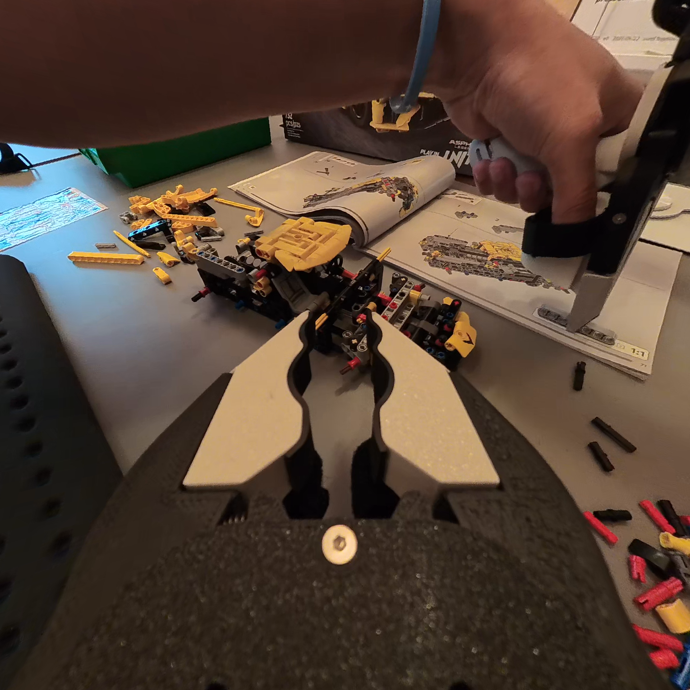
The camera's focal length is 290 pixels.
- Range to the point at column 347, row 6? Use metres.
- about 0.140 m
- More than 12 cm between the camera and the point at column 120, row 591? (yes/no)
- no
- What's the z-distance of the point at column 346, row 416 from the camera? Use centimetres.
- about 19.7 cm
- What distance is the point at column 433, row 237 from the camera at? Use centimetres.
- about 32.3 cm
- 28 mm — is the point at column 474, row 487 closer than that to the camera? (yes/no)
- no
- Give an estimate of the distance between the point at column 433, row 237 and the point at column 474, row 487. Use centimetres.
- about 30.9 cm
